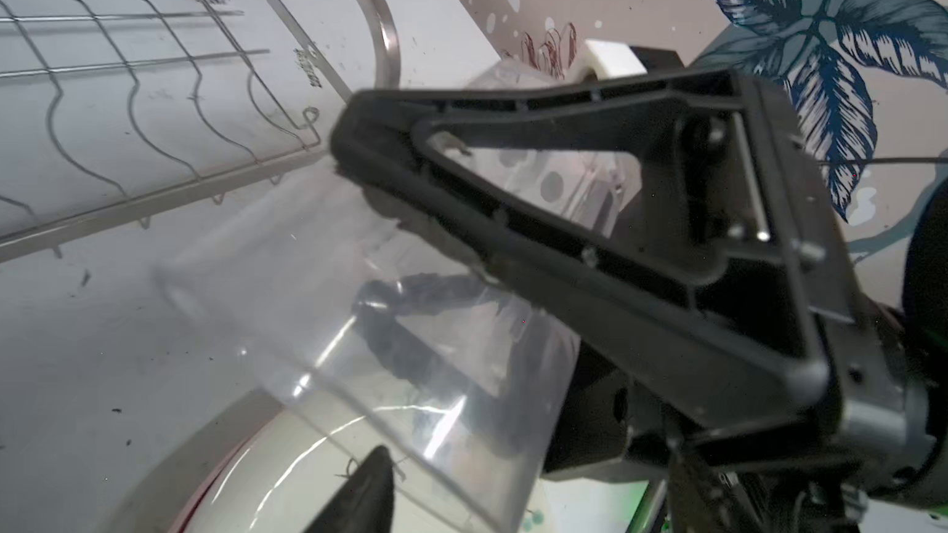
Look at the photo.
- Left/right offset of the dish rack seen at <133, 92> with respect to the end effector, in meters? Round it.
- Estimate: 0.28 m left.
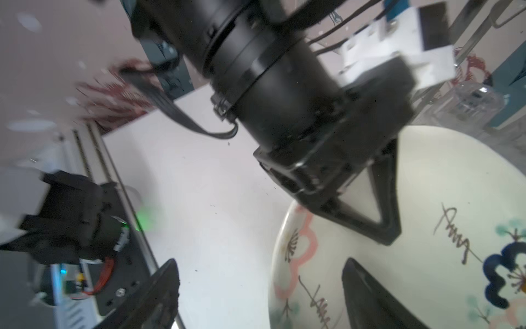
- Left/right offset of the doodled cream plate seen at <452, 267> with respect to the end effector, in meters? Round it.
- Estimate: 0.14 m right.
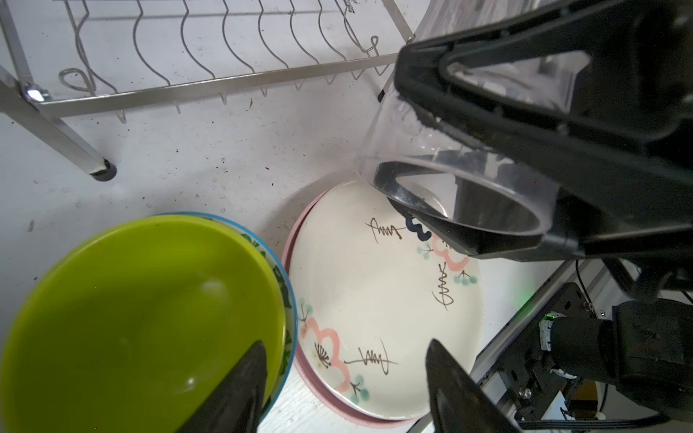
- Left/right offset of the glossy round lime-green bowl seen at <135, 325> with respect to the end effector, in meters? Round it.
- Estimate: 0.12 m left.
